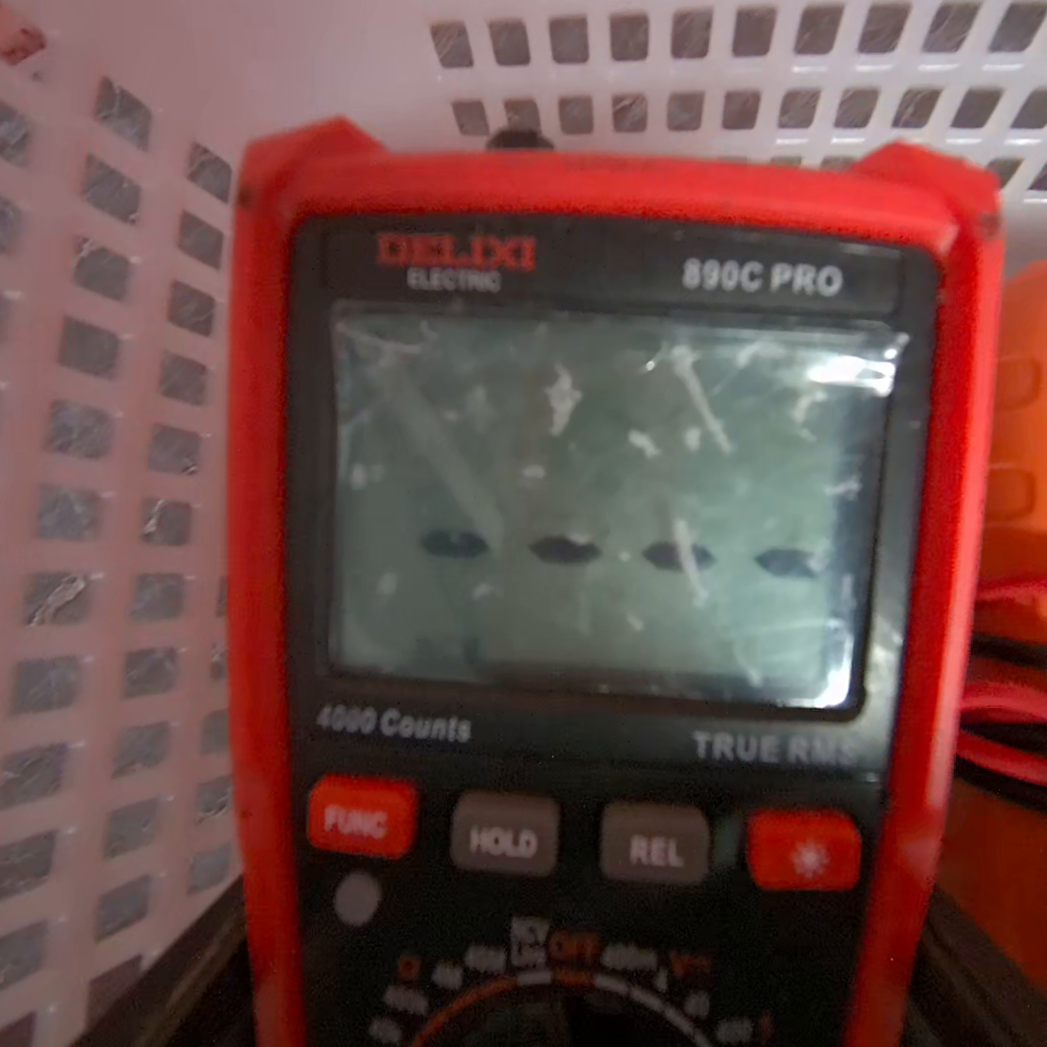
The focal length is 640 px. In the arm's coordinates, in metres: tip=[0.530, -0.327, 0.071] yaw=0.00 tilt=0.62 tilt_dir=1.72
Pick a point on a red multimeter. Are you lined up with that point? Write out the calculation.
Red multimeter: pixel (587, 775)
Spot straight below the gripper: (573, 864)
Error right in the image ≈ 0.005 m
Error up in the image ≈ 0.020 m
Image right, in the arm's axes = (cos(yaw), sin(yaw)) = (cos(0.00), sin(0.00)) = (1.000, 0.000)
Image up, in the arm's axes = (-sin(yaw), cos(yaw)) = (0.000, 1.000)
Move = error right × image right + error up × image up = 0.005 × (1.000, 0.000) + 0.020 × (0.000, 1.000) = (0.005, 0.020) m
Target = tip + move = (0.530, -0.327) + (0.005, 0.020) = (0.535, -0.307) m
Distance to move = √(0.005² + 0.020²) = 0.021 m
Lined up (within 0.02 m)? 0.021 ≥ 0.02, so no
